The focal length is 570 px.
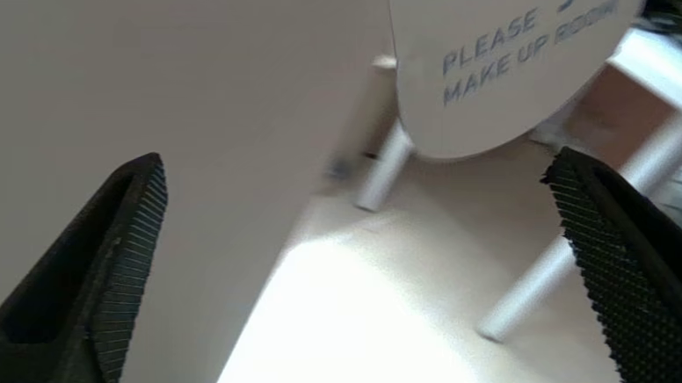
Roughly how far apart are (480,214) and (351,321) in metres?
0.650

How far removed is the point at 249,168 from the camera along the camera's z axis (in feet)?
1.726

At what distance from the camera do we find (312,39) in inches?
17.76

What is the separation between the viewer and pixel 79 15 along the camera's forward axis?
1.155 ft

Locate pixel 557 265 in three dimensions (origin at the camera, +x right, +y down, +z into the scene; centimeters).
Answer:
(44.5, 15.5, 120.9)

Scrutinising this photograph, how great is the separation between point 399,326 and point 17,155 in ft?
3.401

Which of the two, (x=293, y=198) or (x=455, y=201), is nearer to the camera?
(x=293, y=198)

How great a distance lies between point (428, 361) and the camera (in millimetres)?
1277

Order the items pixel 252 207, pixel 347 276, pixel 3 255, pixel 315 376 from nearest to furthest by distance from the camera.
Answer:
pixel 3 255 → pixel 252 207 → pixel 315 376 → pixel 347 276

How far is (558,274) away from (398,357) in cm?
38.1

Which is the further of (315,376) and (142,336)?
(315,376)

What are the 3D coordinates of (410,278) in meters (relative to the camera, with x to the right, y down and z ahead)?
(0.171, 0.219, 1.437)

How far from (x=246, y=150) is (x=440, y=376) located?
36.35 inches

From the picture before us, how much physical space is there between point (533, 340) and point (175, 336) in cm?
104.5

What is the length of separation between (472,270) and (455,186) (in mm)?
345

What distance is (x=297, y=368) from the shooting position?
1137 mm

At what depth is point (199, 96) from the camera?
0.440 metres

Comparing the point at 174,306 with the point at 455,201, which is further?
the point at 455,201

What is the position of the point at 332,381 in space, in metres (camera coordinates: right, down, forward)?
(-0.018, 0.381, 1.146)

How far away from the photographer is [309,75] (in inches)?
18.85

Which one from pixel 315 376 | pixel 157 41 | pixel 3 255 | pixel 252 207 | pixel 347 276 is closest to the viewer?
pixel 157 41

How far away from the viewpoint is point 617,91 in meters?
1.962

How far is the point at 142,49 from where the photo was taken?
0.389 m
